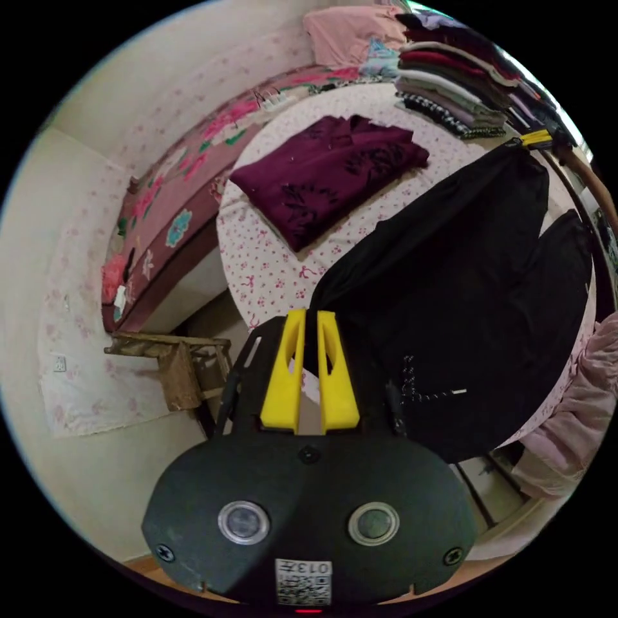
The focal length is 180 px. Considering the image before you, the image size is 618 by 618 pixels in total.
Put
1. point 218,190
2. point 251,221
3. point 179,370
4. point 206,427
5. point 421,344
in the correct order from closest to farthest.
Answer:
1. point 421,344
2. point 251,221
3. point 218,190
4. point 179,370
5. point 206,427

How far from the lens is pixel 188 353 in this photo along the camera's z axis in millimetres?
1027

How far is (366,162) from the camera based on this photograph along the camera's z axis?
30.9 cm

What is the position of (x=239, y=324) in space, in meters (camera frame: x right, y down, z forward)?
(-0.629, 0.087, 1.484)

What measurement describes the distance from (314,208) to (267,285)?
0.628ft

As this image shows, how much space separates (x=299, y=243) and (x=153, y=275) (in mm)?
930

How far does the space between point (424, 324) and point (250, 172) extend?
1.709 ft

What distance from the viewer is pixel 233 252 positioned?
43.7 cm

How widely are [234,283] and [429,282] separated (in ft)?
1.411

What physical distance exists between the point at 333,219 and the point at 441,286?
0.254 metres

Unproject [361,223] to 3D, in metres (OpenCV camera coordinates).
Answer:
(0.105, -0.192, 0.352)

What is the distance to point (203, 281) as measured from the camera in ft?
3.460

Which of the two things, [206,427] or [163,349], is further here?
[206,427]

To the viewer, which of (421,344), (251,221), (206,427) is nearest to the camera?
(421,344)

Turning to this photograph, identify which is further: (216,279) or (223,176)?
(216,279)

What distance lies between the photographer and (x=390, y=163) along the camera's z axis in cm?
29.9

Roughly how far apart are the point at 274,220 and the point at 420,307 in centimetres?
33.6

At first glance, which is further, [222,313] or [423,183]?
[222,313]

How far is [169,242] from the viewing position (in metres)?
0.717

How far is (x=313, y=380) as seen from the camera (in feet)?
1.101

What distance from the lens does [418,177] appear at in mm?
325

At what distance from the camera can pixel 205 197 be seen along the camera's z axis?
2.209ft

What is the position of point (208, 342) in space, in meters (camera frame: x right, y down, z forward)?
(-0.797, 0.221, 1.257)
